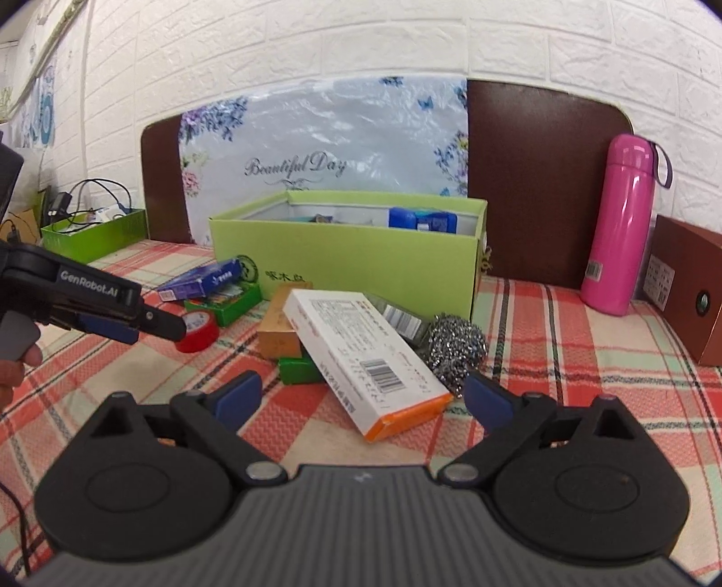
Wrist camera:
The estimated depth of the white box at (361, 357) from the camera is 19.7 centimetres.
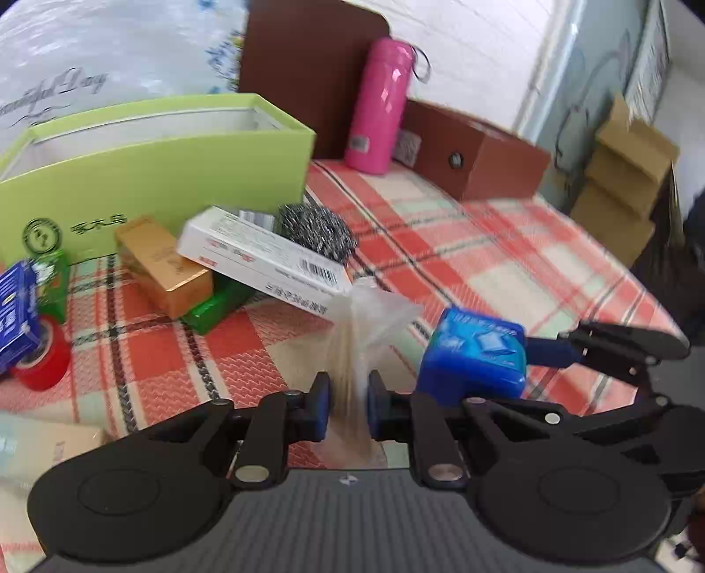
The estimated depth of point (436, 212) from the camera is 38.9 centimetres.
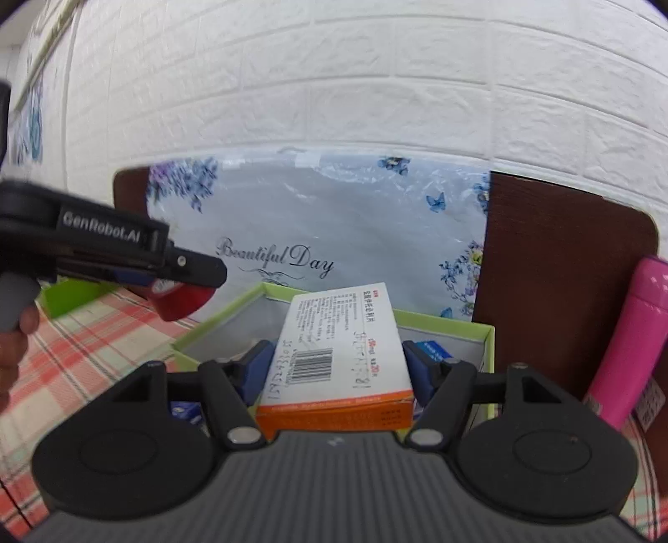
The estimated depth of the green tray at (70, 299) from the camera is 45.1 centimetres.
